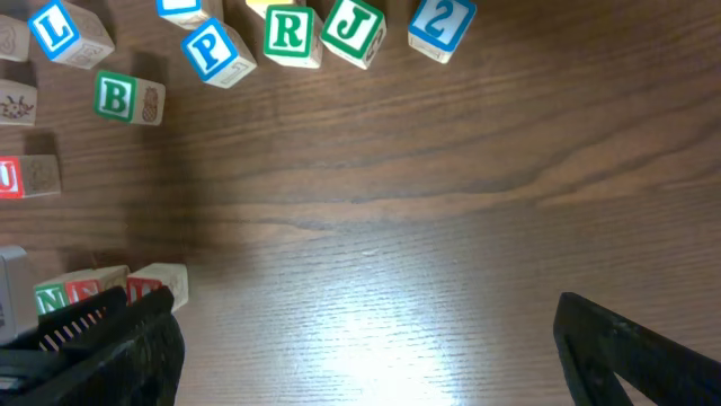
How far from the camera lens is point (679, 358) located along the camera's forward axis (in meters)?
0.062

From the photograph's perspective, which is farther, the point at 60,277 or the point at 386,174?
the point at 60,277

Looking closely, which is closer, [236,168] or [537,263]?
[537,263]

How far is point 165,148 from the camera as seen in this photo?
277 millimetres

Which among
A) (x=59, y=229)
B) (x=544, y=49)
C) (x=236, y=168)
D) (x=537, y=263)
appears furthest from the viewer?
(x=59, y=229)

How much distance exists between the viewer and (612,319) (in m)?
0.075

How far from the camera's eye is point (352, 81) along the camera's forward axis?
0.249 m

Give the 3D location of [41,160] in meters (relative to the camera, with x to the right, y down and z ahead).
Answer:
(-0.243, -0.031, 0.278)

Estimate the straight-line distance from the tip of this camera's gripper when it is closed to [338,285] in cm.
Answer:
18.2

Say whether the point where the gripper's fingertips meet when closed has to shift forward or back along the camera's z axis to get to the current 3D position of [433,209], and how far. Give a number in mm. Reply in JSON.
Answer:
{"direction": "forward", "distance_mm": 160}

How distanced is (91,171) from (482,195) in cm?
30.0

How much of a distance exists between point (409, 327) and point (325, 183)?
4.86 inches

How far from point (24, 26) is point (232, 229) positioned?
0.217 metres

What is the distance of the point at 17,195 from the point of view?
0.874 feet

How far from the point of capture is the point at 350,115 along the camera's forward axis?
9.96 inches

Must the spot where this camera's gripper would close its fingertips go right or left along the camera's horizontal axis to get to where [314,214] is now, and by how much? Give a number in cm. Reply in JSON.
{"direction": "left", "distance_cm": 3.1}

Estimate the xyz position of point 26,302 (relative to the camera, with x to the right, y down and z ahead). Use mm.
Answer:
(-155, 48, 170)

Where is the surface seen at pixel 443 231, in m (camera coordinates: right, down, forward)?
(0.060, 0.021, 0.256)

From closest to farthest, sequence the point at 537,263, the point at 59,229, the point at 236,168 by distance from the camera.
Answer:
the point at 537,263 < the point at 236,168 < the point at 59,229

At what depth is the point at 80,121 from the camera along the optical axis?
0.283 meters

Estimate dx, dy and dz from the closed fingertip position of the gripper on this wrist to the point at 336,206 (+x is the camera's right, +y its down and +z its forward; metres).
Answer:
(-0.015, -0.031, 0.170)

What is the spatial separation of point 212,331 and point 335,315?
4.10 inches

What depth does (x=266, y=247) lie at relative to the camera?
277 mm

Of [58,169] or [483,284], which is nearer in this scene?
[483,284]

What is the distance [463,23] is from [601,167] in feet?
0.423

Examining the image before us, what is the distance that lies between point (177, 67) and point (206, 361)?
23.3 cm

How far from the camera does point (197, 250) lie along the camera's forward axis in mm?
286
